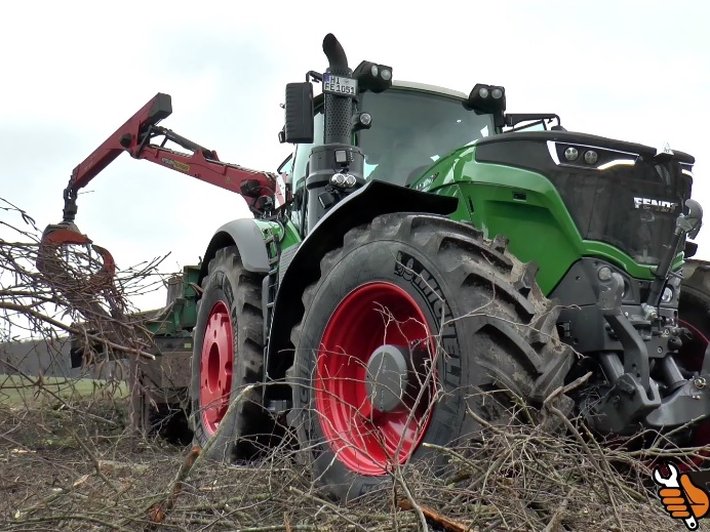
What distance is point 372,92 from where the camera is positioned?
5675mm

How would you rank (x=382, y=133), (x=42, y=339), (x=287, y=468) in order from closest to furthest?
1. (x=42, y=339)
2. (x=287, y=468)
3. (x=382, y=133)

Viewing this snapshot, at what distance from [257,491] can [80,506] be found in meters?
0.68

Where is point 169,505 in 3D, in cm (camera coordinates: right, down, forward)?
(-68, 88, 343)

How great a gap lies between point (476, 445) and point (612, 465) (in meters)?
0.50

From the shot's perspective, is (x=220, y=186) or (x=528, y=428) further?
(x=220, y=186)

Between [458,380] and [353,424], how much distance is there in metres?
0.77

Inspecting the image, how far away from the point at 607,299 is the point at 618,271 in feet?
0.82

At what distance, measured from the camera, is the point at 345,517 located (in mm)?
2989

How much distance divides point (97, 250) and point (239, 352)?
246 centimetres

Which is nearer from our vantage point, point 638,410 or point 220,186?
point 638,410

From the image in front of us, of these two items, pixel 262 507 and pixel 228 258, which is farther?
pixel 228 258

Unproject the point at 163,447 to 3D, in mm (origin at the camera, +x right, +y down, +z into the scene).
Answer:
(-1470, 1395, 7181)

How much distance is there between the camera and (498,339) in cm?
349

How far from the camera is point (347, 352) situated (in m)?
4.42

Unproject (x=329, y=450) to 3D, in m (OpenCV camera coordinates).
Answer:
(-0.11, 0.82, 4.15)

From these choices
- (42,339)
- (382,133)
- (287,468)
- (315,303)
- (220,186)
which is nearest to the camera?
(42,339)

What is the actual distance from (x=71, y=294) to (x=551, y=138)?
87.8 inches

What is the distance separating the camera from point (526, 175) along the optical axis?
4.21m

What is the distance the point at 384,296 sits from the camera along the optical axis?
13.8ft

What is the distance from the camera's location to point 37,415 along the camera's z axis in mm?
3099

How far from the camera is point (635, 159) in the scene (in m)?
4.28

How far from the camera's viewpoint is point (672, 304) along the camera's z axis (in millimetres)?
4284
